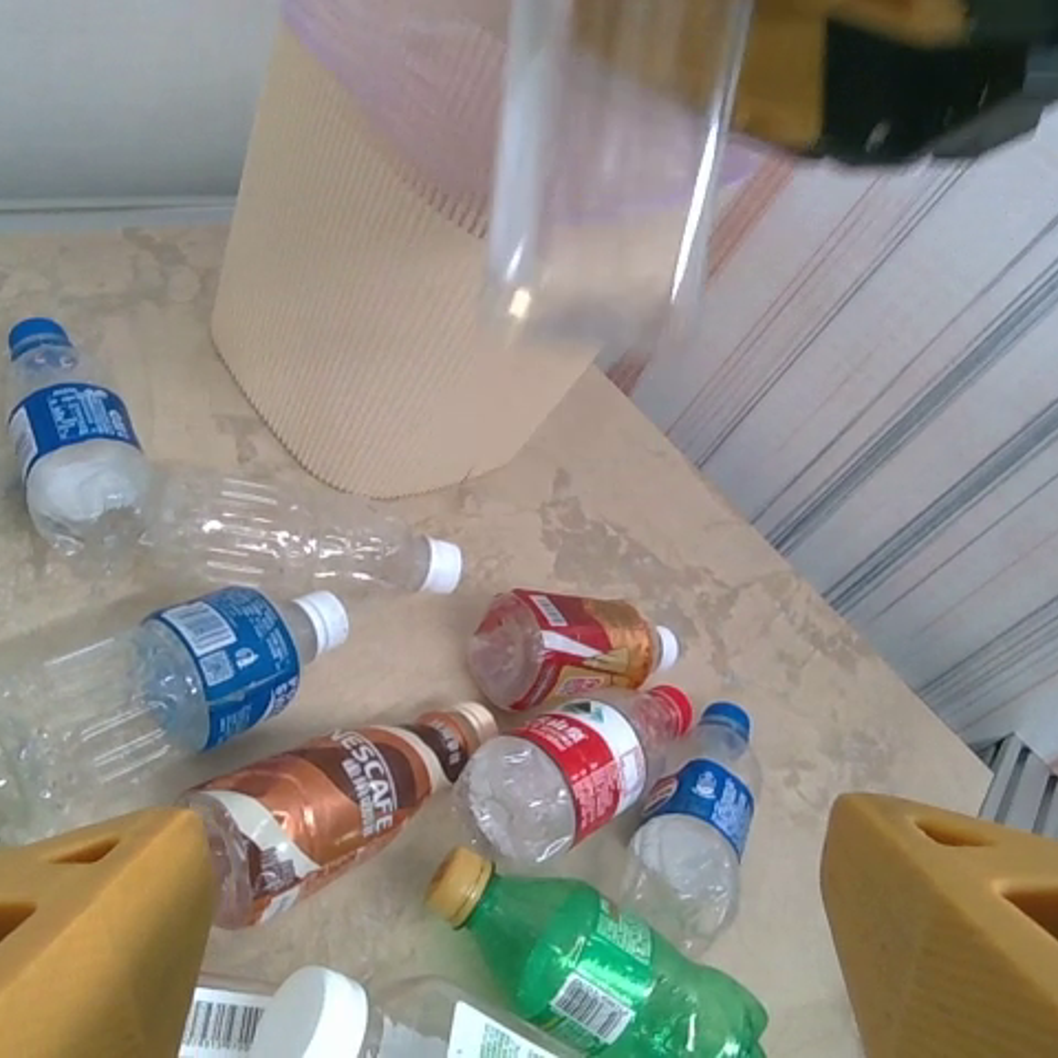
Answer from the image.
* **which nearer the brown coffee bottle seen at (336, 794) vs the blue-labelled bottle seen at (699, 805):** brown coffee bottle
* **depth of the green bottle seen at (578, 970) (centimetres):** 34.9
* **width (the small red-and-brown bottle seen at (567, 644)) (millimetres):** 54
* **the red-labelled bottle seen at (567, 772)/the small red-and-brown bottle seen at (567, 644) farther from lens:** small red-and-brown bottle
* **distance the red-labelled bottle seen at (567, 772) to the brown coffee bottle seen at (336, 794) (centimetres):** 10.8
